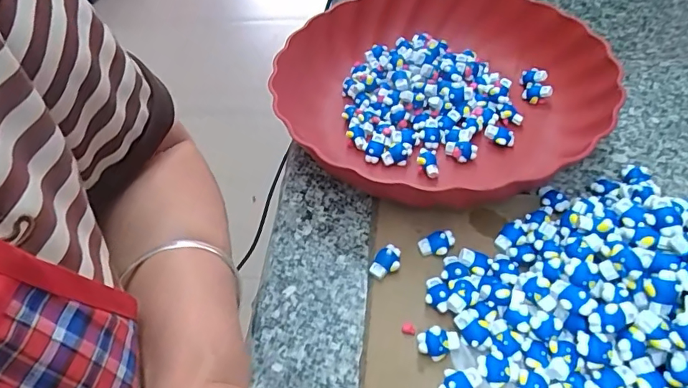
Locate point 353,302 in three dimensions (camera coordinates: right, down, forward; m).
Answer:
(0.006, 0.064, 0.294)

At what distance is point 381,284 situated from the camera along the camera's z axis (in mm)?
299

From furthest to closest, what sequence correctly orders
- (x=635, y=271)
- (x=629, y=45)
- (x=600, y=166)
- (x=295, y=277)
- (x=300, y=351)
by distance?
(x=629, y=45) → (x=600, y=166) → (x=295, y=277) → (x=300, y=351) → (x=635, y=271)

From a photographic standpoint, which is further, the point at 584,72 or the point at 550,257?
the point at 584,72

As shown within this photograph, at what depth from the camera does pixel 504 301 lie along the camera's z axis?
265 millimetres

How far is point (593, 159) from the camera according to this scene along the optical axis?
357mm

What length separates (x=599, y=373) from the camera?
0.776 feet

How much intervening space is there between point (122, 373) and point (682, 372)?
0.241 meters

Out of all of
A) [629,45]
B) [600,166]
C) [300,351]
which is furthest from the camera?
[629,45]

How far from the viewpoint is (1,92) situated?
6.30 inches

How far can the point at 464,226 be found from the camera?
0.320 meters

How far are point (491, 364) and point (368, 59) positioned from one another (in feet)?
0.941

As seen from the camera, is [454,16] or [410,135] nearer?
[410,135]

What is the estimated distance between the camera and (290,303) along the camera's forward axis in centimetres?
29.7

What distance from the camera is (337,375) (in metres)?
0.266

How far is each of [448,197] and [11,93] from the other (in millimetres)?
218

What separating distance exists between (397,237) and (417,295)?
4.4cm

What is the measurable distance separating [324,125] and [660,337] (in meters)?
0.259

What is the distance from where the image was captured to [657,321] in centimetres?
23.6

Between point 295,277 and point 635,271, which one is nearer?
point 635,271

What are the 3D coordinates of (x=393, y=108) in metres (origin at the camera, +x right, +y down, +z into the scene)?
(0.038, -0.066, 0.376)

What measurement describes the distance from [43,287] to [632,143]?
381 mm

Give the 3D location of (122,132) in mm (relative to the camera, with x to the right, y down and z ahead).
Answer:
(-116, -32, 251)
